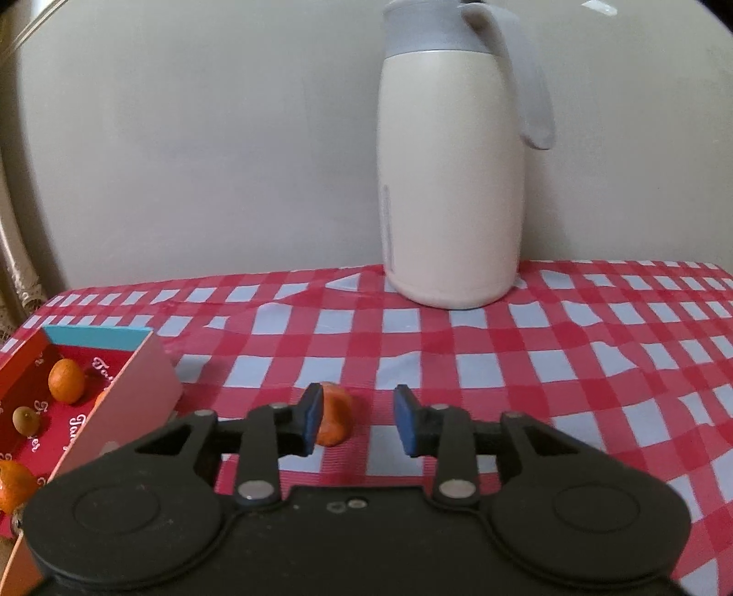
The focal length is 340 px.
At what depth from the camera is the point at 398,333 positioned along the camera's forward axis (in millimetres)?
263

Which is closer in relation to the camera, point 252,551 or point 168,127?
point 252,551

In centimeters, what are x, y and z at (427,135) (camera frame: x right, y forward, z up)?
(4.9, 21.3, 12.3)

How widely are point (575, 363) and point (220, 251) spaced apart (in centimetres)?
41.5

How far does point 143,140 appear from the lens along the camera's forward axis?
344mm

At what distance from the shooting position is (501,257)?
0.262m

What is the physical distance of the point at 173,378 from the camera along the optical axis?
0.212m

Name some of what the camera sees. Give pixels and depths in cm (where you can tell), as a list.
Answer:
- checked tablecloth [550,367]: 21.0 cm
- open red box [138,390]: 17.2 cm
- small brown fruit [25,419]
- small orange [336,422]: 17.2 cm
- tall cream thermos jug [451,184]: 22.6 cm

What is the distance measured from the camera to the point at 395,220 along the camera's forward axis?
0.875 ft

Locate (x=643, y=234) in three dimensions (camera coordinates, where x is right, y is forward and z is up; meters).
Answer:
(0.393, 0.339, 0.105)

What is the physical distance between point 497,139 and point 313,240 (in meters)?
0.253

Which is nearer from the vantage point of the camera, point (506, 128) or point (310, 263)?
point (506, 128)

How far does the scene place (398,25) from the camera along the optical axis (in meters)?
0.186

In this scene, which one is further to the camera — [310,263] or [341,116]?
[310,263]

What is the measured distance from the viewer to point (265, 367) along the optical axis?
24.4 centimetres

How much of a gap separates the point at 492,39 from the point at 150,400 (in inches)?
13.07

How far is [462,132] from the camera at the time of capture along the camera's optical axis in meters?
0.204

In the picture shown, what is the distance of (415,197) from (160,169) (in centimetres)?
34.0
